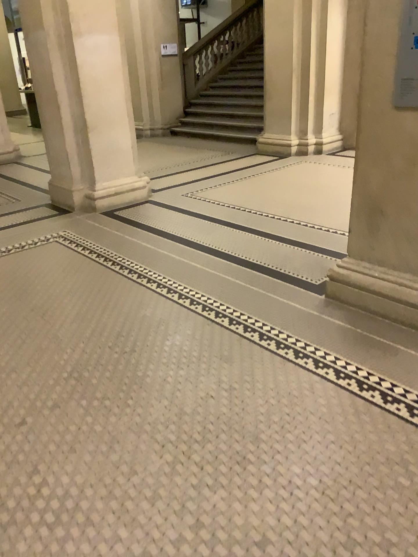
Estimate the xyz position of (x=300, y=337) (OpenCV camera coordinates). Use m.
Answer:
(0.52, 0.37, 2.62)

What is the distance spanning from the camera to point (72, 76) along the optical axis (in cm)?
470

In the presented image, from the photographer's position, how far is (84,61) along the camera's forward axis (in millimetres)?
4785

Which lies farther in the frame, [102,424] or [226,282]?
[226,282]

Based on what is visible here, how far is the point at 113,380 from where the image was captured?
92.8 inches

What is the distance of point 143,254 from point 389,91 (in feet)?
7.40

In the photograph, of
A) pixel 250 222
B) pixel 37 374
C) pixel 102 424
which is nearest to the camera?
pixel 102 424

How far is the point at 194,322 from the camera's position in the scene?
2.84 metres

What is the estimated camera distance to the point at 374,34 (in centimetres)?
233

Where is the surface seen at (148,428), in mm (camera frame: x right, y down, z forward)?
(-263, 685, 2031)

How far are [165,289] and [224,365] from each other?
983 mm

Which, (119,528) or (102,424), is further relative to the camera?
(102,424)

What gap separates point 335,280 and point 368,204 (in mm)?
528

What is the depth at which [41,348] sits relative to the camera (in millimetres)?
2678

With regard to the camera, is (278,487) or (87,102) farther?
(87,102)

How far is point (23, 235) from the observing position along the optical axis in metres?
4.53

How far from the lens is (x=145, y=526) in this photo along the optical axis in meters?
1.59

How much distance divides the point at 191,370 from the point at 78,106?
3517 millimetres

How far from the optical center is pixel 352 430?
1948 millimetres

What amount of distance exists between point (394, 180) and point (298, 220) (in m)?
1.94

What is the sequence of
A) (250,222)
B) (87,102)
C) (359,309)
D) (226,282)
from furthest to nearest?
(87,102) → (250,222) → (226,282) → (359,309)

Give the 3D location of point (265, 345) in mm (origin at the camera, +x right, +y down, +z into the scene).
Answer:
(319, 408, 2570)

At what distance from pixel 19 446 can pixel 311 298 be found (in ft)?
6.21
